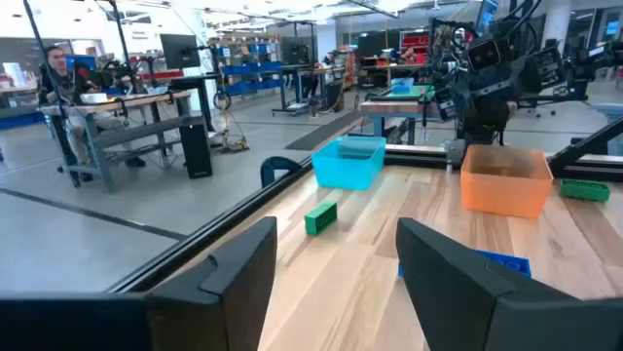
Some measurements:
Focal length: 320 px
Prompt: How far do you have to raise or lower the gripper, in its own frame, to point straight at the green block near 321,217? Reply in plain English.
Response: Shift 6.8 inches down.

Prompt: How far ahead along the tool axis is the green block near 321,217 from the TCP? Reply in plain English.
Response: That'd be 13.7 inches.

